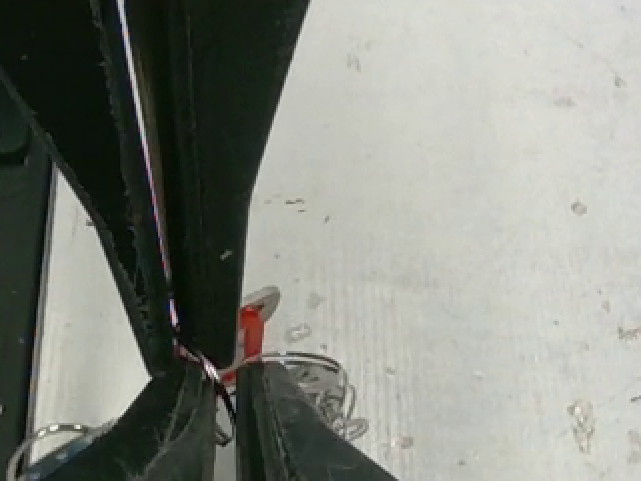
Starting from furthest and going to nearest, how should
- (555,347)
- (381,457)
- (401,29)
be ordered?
(401,29)
(555,347)
(381,457)

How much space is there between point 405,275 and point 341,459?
0.961 ft

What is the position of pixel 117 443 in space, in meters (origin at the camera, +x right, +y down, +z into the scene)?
(-0.024, 0.024, 0.100)

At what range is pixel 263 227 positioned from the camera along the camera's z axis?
389mm

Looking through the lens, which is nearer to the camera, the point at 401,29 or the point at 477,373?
the point at 477,373

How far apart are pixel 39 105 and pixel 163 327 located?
0.048 meters

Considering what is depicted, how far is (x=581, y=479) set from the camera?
1.177 feet

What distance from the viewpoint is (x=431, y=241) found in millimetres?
396

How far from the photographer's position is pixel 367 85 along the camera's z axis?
0.428 metres

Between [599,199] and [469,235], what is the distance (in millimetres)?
67

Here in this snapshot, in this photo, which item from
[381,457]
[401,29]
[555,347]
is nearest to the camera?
[381,457]

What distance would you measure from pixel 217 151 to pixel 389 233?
0.281 meters

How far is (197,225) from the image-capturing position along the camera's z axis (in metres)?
0.126

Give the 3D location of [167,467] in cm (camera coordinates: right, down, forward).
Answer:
(-1.7, 2.5, 9.3)

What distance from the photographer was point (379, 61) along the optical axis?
435 millimetres

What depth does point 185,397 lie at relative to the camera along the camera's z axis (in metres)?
0.121

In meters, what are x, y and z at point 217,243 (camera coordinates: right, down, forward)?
(-0.016, 0.001, 0.129)

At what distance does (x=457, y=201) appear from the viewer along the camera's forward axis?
40.7 centimetres

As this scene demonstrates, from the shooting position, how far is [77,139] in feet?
0.361

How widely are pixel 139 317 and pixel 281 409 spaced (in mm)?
35

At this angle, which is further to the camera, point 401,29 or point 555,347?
point 401,29

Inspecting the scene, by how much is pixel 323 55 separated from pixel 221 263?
0.316 meters
